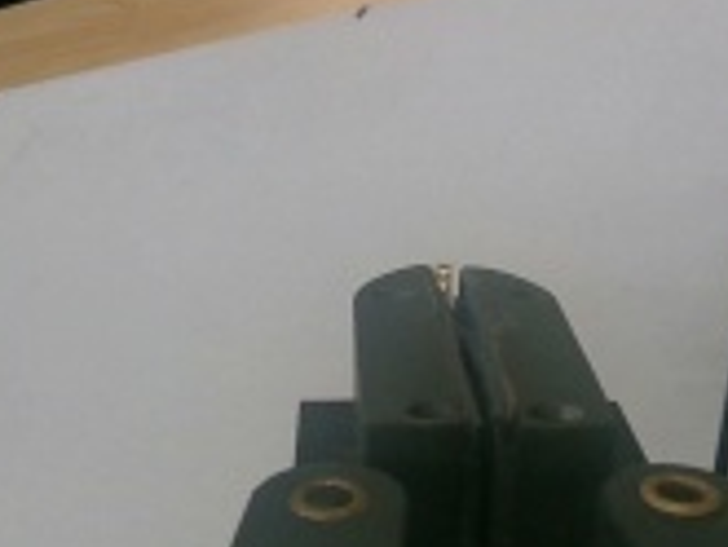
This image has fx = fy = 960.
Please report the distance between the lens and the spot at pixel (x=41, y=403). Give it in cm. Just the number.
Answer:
28.7
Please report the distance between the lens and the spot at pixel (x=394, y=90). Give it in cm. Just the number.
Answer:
29.7
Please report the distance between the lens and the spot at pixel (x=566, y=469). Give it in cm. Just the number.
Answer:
8.2
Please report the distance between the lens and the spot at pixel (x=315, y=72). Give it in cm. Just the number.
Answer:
32.3
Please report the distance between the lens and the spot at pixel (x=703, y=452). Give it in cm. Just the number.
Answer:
18.1
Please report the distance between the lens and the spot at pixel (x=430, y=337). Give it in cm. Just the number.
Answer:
10.2
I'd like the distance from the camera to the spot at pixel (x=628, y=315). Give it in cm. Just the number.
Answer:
20.9
